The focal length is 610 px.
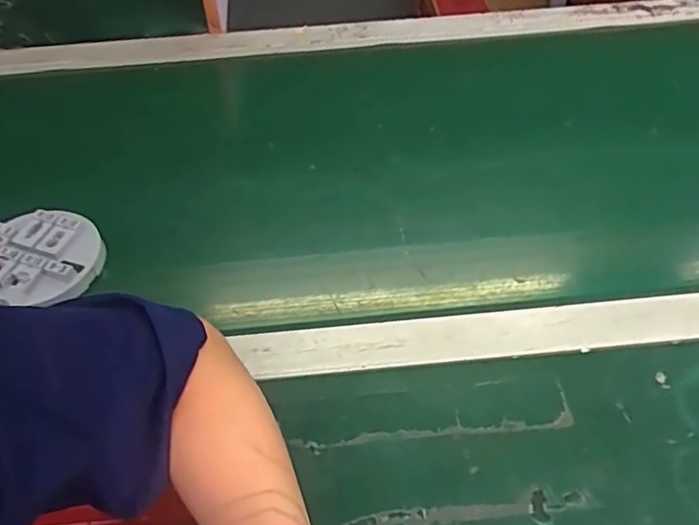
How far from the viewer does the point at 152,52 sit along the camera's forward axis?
0.706 m

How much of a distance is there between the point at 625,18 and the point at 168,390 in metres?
0.697

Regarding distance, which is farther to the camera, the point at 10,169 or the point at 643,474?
the point at 10,169

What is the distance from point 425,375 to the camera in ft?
1.400

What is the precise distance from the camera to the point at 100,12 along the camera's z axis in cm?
80.7

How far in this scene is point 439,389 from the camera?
41.9 centimetres

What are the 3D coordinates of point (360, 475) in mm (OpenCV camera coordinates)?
(7, 133, 382)

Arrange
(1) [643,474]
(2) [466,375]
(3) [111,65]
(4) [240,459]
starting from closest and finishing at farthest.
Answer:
(4) [240,459] → (1) [643,474] → (2) [466,375] → (3) [111,65]

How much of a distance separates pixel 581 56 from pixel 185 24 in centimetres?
46.3

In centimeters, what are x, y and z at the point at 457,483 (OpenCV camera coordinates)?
(6.6, 13.6, 37.6)

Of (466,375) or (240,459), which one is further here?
(466,375)

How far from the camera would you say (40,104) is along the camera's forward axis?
738 millimetres

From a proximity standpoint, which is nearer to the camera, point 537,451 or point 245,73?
point 537,451

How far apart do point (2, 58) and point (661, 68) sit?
74.7cm

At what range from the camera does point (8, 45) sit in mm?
724

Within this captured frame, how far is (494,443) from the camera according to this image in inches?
15.51

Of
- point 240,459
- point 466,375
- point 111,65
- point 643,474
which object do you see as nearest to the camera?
point 240,459

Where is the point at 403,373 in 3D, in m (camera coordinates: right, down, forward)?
(0.038, 0.077, 0.427)

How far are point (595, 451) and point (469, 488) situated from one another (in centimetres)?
8.6

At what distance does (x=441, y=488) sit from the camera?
1.229ft

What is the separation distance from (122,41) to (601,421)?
63.7cm

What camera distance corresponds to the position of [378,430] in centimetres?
40.1

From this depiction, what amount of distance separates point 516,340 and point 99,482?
288 millimetres
